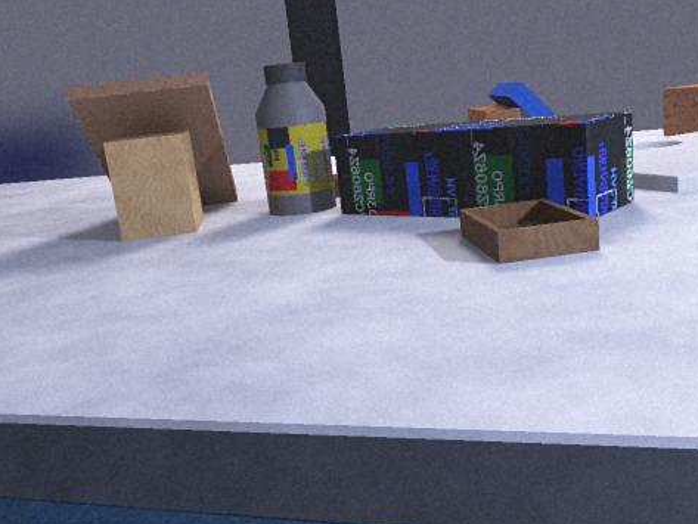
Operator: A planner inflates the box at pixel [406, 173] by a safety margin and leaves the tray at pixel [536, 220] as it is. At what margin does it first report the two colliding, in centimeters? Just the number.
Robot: 1.1
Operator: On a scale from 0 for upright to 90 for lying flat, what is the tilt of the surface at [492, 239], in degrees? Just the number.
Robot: 1
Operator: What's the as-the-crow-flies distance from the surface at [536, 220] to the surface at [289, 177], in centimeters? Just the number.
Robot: 20.5
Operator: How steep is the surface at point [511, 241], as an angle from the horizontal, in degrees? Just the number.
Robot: 90
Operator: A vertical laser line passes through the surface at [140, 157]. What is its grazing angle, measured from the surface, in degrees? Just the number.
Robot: 0
